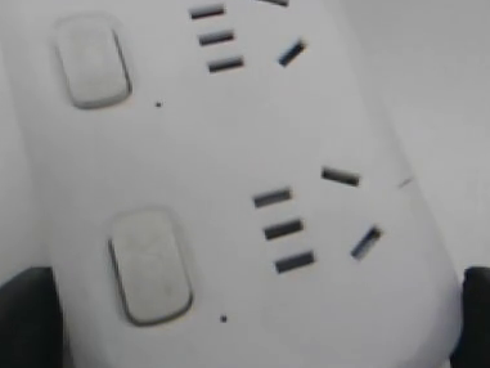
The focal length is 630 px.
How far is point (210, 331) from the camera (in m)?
0.099
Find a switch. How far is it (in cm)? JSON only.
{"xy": [153, 283], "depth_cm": 10.0}
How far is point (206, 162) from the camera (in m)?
0.109
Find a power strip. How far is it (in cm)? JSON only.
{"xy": [256, 282], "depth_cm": 10.2}
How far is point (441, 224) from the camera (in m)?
0.149
